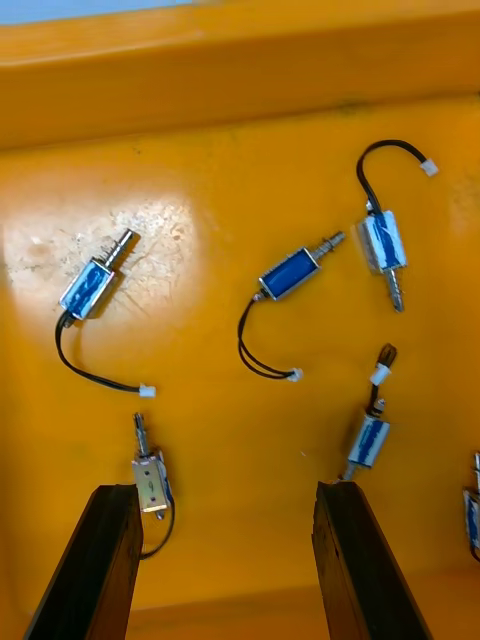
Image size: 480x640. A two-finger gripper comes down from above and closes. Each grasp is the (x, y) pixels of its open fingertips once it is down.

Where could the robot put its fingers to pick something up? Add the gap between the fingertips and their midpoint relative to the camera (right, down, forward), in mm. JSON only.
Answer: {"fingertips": [[351, 275], [416, 253]], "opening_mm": 37, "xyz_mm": [83, -25, 212]}

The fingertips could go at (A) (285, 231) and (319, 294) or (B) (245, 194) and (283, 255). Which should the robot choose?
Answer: A

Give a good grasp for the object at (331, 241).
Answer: [[275, 238], [315, 295]]

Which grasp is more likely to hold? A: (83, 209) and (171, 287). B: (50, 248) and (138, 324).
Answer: B

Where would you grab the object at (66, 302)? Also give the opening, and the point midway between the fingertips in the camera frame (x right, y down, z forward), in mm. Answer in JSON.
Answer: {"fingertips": [[64, 269], [121, 311]], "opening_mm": 38, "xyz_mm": [-74, -11, 211]}

